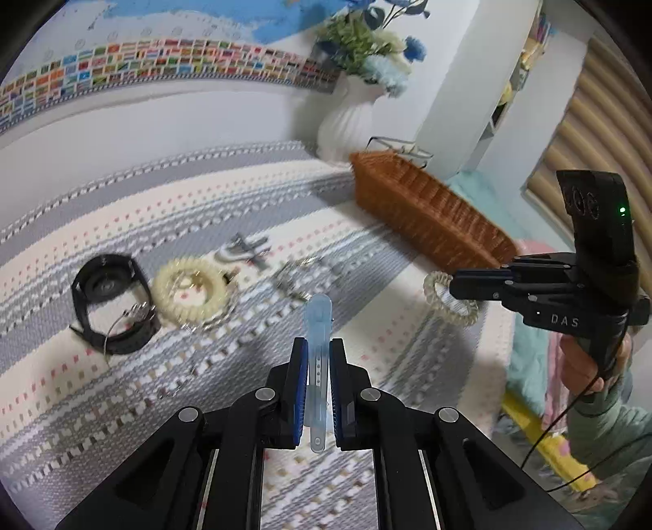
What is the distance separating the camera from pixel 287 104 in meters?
0.36

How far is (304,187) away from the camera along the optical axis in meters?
0.34

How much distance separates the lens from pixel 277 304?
194mm

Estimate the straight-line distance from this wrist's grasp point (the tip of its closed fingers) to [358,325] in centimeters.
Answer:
8.1

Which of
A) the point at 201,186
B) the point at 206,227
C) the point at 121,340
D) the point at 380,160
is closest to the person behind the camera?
the point at 121,340

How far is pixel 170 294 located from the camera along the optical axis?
161 mm

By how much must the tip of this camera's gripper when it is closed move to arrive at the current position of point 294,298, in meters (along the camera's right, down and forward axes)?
(-0.021, -0.019, 0.073)

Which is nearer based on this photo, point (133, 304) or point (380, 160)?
point (133, 304)

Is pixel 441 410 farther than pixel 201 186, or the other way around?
pixel 201 186

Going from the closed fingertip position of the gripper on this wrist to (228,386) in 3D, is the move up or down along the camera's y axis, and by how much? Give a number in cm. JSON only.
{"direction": "down", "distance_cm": 3.3}

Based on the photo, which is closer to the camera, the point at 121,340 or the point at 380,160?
the point at 121,340

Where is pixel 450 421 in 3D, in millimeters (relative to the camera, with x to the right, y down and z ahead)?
(40, 44, 61)

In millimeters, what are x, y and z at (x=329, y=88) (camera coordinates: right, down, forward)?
(17, -371, 387)

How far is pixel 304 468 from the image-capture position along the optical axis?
11.8 centimetres

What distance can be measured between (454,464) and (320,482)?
0.11 meters

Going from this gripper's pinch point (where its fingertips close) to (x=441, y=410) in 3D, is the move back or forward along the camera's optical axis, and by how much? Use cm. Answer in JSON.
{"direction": "back", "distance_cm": 6.4}

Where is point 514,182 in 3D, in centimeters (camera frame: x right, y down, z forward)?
(112.3, -55.9, 104.9)

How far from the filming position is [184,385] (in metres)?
0.13

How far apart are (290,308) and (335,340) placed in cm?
8.5

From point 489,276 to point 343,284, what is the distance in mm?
129

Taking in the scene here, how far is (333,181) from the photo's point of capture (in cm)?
37.8

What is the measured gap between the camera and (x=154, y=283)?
151mm

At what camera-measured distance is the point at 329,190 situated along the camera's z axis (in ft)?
1.16

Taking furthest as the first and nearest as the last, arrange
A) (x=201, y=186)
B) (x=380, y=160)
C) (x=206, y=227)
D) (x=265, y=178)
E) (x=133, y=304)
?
(x=380, y=160) > (x=265, y=178) > (x=201, y=186) > (x=206, y=227) > (x=133, y=304)

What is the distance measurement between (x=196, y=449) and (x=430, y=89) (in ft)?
3.28

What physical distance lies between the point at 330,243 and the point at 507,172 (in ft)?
4.75

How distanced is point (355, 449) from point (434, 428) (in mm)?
26
